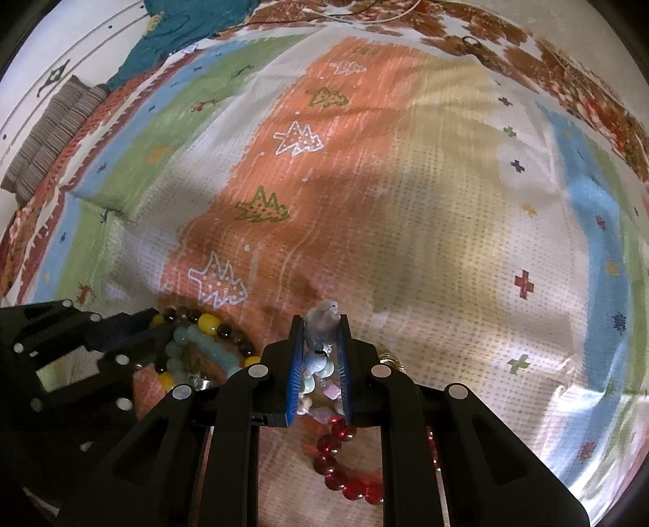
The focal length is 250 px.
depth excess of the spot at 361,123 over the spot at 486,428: 5 inches
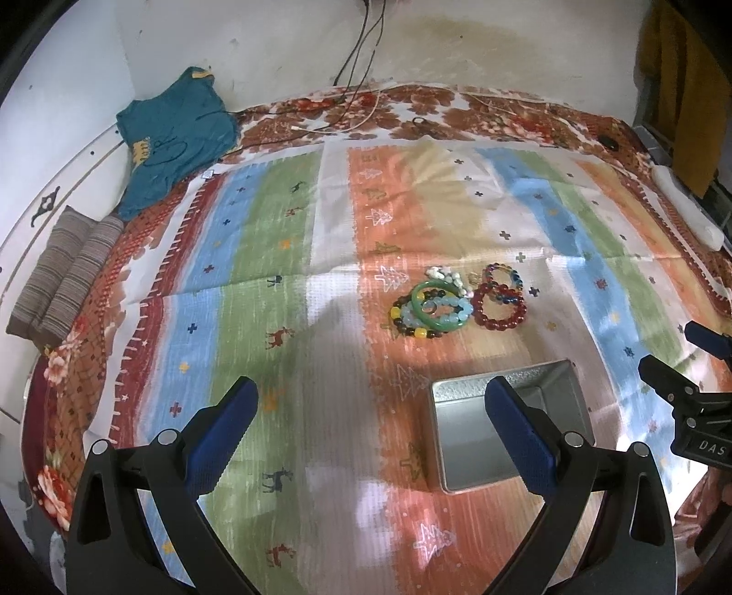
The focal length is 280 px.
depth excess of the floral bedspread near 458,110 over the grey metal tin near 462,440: 18 inches
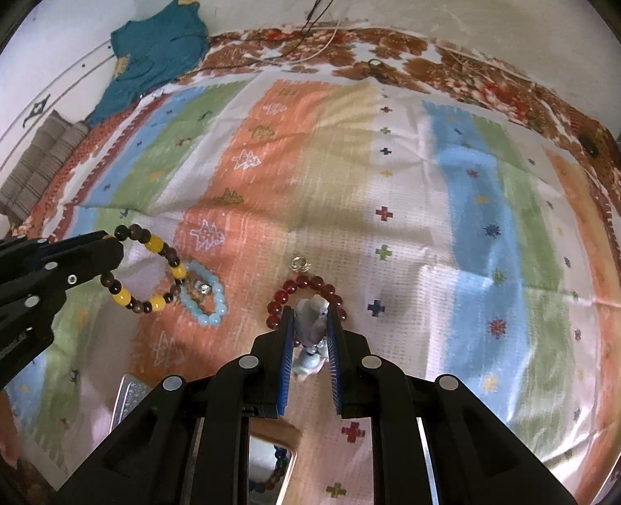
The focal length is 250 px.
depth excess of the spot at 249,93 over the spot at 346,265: 7 inches
